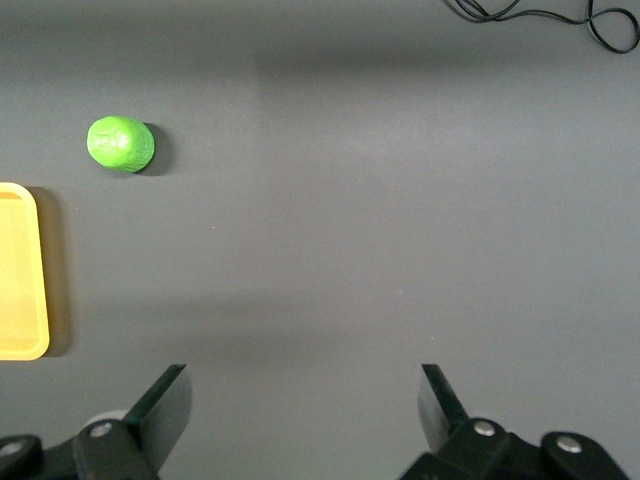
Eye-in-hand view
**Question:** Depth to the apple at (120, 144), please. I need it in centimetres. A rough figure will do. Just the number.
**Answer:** 49

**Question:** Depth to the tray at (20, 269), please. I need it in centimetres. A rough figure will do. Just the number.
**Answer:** 59

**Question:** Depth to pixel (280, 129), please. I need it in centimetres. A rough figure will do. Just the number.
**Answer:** 55

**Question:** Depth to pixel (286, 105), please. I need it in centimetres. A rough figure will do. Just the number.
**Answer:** 54

